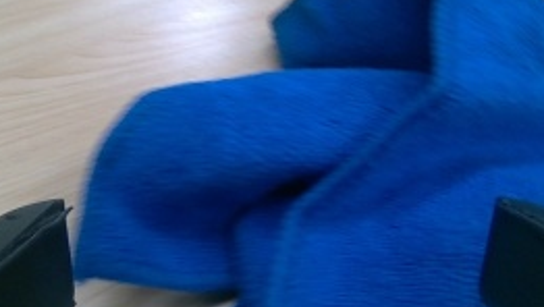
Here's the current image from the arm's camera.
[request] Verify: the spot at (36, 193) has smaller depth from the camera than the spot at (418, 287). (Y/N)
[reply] N
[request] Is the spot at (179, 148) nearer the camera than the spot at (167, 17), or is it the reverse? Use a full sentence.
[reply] In the depth comparison of the spot at (179, 148) and the spot at (167, 17), the closer one is the spot at (179, 148).
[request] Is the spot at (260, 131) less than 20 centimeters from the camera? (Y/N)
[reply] Y
